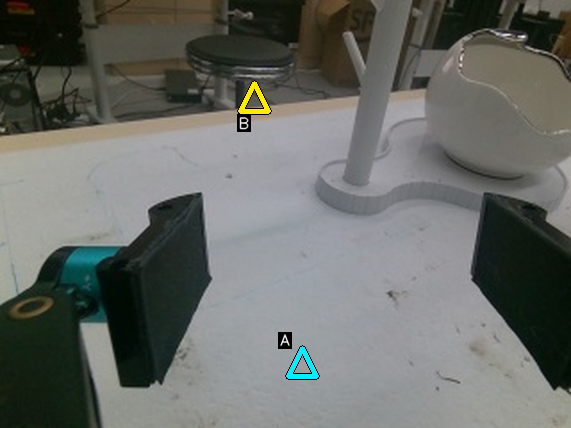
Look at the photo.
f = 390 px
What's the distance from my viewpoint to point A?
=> 17.8 cm
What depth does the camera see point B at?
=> 222.5 cm
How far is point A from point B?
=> 218.2 cm
